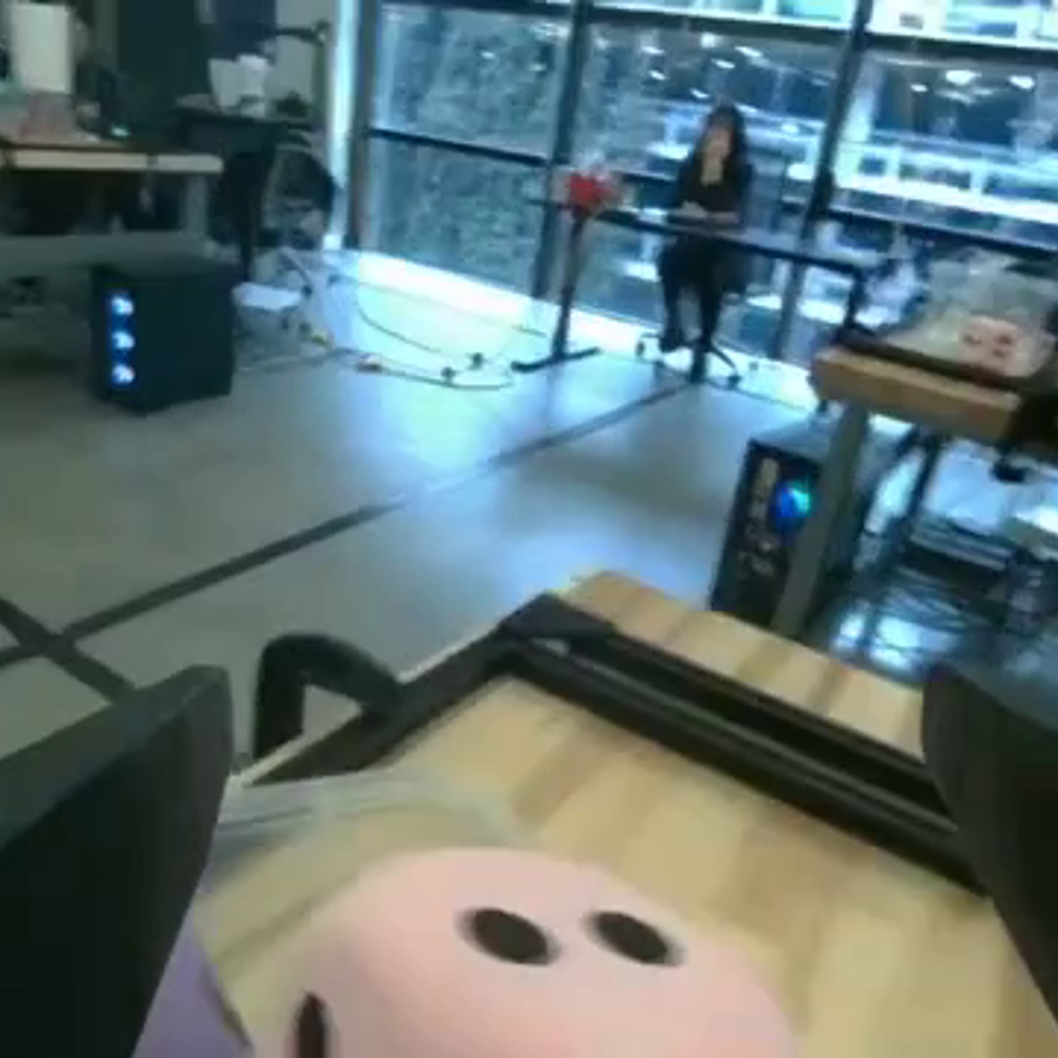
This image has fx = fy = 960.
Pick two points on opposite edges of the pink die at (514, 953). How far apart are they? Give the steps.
Real size ≈ 8.2 cm
Endpoints: (307, 953), (733, 953)
Apparent size = 733 - 307 = 426 px
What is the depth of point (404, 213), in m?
5.350
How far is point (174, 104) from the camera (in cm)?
364.5
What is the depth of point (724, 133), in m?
4.056
